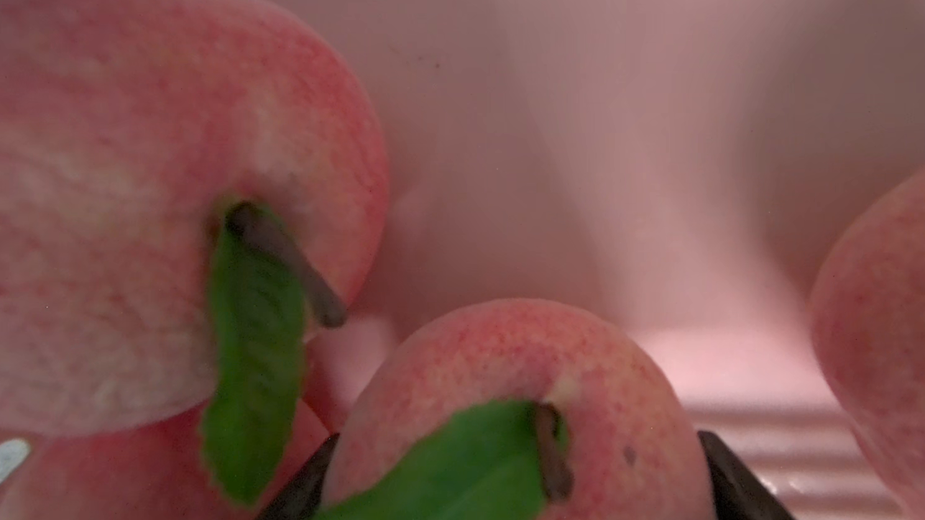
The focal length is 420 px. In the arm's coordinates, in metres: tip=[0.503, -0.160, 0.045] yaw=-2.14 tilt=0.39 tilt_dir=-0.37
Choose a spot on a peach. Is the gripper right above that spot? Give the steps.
Peach: pixel (607, 415)
Where the gripper would land: (528, 386)
Offset right in the image: about 0.016 m
Offset up in the image: about 0.021 m (measured parallel to the ground, though from here the point appears below the landing spot)
Image right, in the arm's axes = (cos(yaw), sin(yaw)) = (cos(-2.14), sin(-2.14)) = (-0.539, -0.842)
Image up, in the arm's axes = (-sin(yaw), cos(yaw)) = (0.842, -0.539)
Move = offset right * image right + offset up * image up = 0.016 * (-0.539, -0.842) + 0.021 * (0.842, -0.539) = (0.009, -0.025) m
New position = tip + move = (0.503, -0.160) + (0.009, -0.025) = (0.512, -0.185) m
Distance to move = sqrt(0.009^2 + (-0.025)^2) = 0.027 m
Lined up (within 0.02 m)? 0.027 >= 0.02, so no
